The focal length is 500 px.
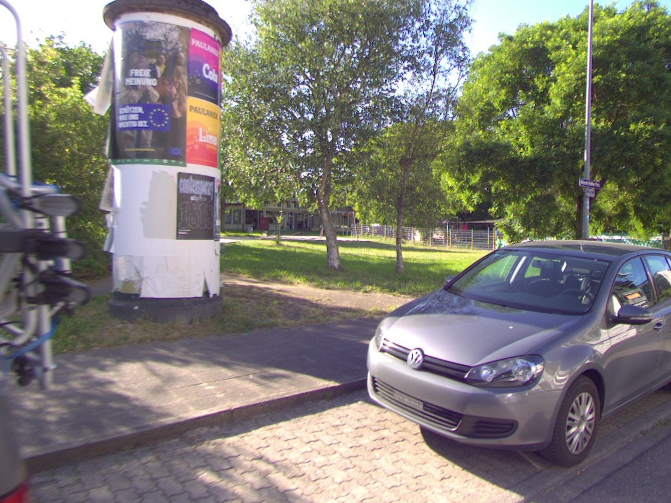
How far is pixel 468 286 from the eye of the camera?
4773 millimetres

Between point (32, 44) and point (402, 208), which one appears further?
point (402, 208)

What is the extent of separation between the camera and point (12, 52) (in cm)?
196

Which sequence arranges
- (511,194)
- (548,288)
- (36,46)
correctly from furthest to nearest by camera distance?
1. (511,194)
2. (548,288)
3. (36,46)

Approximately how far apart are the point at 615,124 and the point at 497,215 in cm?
442

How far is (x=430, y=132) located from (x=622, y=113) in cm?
530

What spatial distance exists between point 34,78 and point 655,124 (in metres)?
14.3

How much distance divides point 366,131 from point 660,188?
8713 millimetres

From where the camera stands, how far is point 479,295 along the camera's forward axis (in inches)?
171

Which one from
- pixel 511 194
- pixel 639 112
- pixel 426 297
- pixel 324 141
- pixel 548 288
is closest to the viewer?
pixel 426 297

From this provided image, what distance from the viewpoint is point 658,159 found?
13.1 m

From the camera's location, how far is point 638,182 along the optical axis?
13572mm

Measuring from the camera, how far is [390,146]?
43.5ft

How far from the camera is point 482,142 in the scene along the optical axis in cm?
1438

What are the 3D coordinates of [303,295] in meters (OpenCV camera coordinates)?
(-0.56, 0.76, 9.16)

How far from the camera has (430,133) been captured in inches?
542

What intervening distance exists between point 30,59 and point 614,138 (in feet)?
46.2

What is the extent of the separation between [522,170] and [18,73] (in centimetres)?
1387

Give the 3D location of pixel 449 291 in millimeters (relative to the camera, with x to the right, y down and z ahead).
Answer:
(1060, 358, 4556)

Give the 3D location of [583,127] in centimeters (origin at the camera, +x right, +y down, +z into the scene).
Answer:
(680, -325, 1315)

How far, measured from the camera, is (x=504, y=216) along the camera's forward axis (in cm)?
1522

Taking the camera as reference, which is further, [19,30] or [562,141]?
[562,141]
